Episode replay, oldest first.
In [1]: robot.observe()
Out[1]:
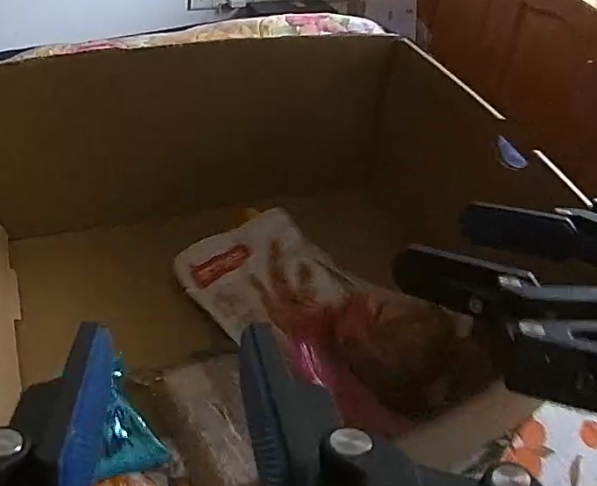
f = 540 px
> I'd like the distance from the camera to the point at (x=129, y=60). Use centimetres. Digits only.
26.8
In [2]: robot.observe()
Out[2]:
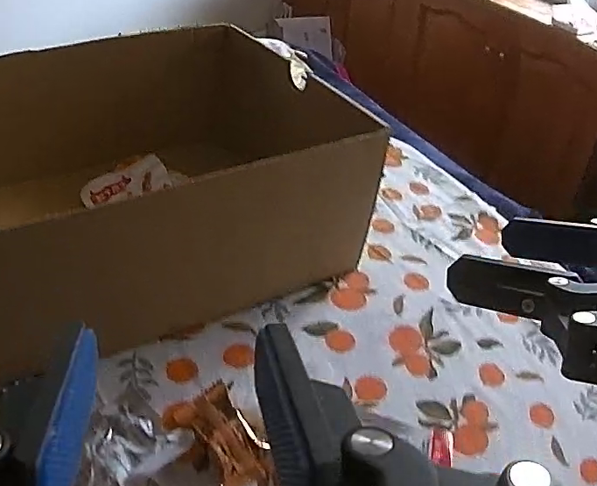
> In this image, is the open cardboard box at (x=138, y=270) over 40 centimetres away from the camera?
no
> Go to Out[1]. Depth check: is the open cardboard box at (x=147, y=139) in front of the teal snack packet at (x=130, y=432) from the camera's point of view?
no
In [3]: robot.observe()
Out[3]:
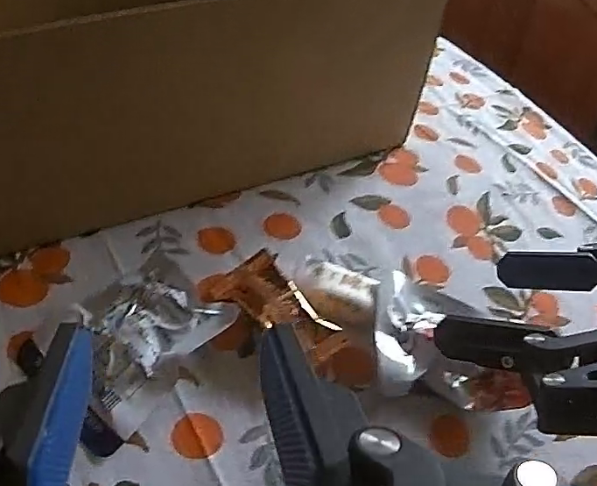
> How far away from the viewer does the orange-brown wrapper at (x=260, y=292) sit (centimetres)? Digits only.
24.1
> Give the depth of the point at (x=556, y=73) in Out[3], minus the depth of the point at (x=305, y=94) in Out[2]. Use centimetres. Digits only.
93.2
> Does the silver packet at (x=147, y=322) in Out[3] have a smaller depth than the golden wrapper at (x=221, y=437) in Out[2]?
yes
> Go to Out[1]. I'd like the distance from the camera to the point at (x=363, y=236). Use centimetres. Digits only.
37.7
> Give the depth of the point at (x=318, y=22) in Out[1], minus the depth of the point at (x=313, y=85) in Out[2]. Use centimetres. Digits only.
83.9
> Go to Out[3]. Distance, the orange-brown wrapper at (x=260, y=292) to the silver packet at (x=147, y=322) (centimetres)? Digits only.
5.3
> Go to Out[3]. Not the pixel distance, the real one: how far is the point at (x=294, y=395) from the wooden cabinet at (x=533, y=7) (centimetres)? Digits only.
155.4
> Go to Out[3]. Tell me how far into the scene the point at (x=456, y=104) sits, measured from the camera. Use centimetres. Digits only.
42.9
